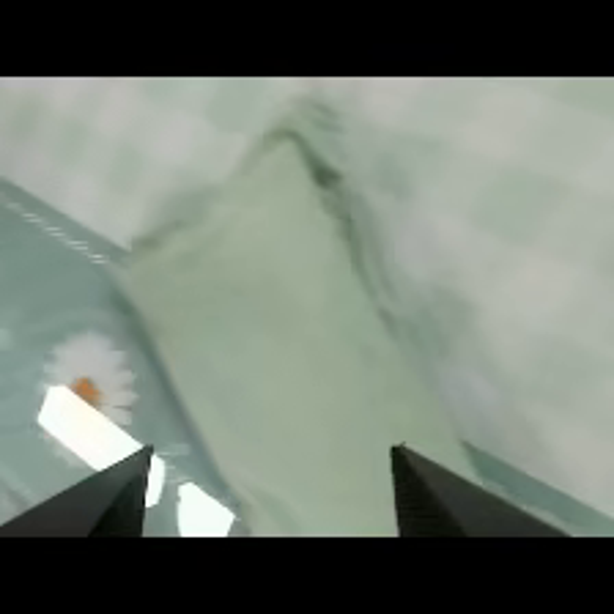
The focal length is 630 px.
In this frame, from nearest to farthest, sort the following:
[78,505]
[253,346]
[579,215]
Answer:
[78,505]
[579,215]
[253,346]

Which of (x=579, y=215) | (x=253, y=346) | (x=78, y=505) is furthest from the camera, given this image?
(x=253, y=346)

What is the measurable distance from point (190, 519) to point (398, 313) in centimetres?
25.1

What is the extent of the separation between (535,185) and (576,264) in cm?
4.9

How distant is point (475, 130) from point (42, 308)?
41.8 centimetres

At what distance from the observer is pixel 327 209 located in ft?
1.43

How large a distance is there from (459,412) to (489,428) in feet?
0.07

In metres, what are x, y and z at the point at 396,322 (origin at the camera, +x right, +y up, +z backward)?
(0.084, 0.012, -0.408)

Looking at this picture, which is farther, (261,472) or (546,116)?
(261,472)

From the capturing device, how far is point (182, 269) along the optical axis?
1.632 ft

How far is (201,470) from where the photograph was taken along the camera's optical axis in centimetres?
51.2

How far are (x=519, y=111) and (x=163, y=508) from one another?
401mm

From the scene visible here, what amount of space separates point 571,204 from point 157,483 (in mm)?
381

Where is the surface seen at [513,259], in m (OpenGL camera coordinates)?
(0.142, 0.047, -0.360)

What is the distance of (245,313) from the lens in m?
0.47

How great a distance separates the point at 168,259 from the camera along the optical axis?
501mm

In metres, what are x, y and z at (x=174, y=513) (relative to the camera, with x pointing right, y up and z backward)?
(-0.078, -0.145, -0.528)

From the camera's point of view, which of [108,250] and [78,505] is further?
[108,250]

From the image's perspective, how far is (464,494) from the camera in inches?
6.11

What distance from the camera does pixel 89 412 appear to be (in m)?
0.58

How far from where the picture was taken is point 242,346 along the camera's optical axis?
479 mm

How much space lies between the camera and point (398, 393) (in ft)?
1.35
